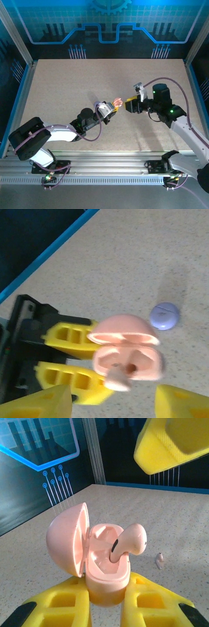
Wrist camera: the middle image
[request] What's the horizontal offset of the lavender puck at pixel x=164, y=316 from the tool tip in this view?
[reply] Right by 3.4 inches
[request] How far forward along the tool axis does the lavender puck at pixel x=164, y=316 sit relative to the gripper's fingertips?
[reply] About 9.7 inches
